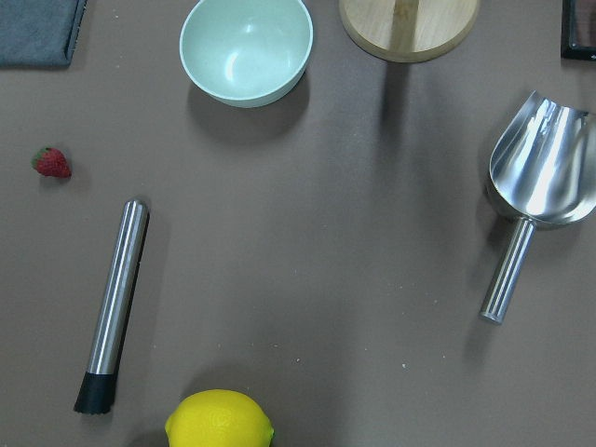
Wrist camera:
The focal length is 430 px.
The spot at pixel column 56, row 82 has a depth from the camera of 50.3 centimeters.
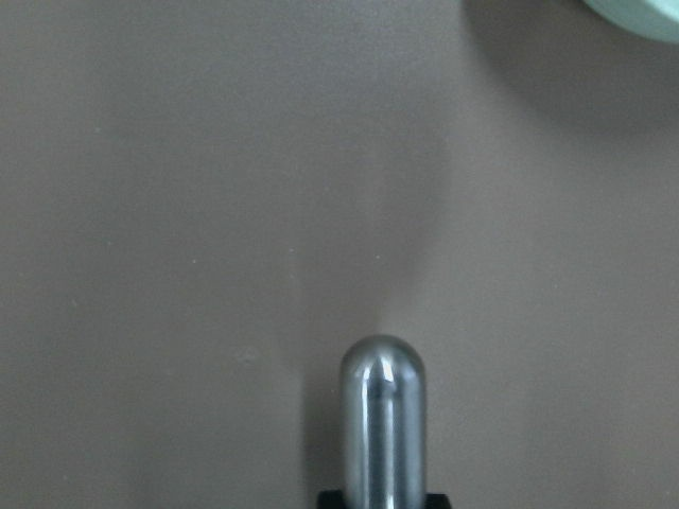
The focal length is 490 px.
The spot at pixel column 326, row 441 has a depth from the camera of 21.6 centimeters.
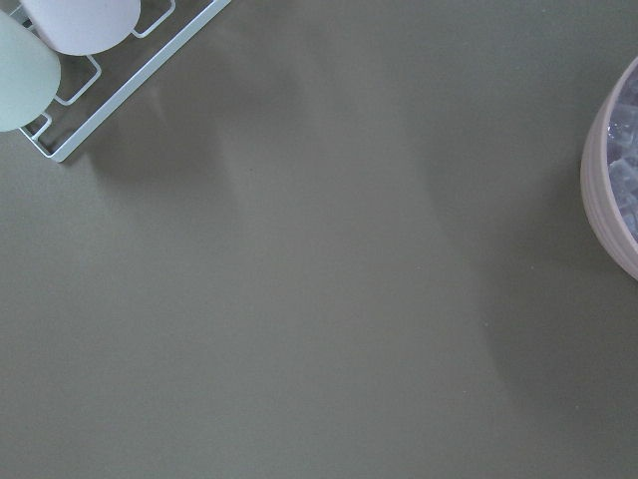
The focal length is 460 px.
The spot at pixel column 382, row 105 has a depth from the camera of 39.8 centimeters.
